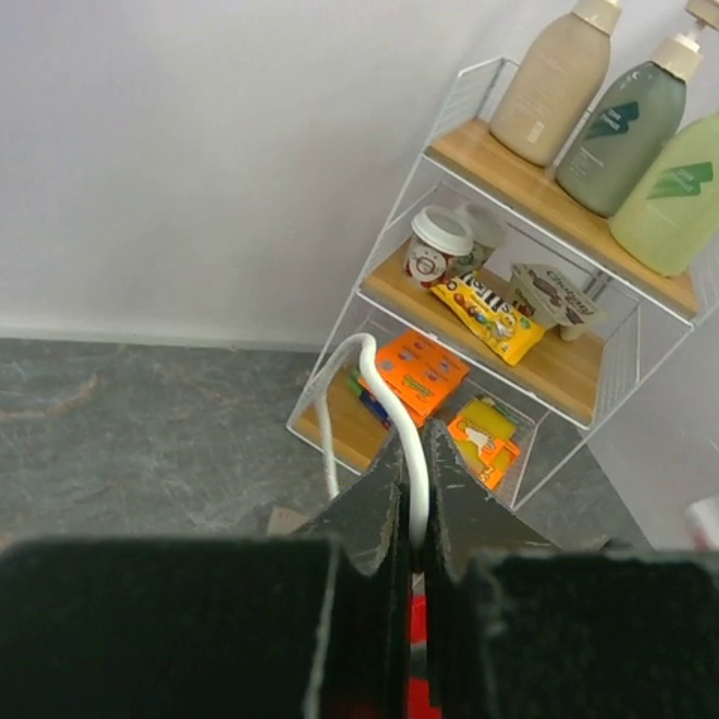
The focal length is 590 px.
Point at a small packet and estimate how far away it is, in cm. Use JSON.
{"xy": [496, 322], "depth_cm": 63.7}
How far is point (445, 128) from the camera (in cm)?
56.0
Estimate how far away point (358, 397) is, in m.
0.843
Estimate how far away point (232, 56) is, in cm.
59.1
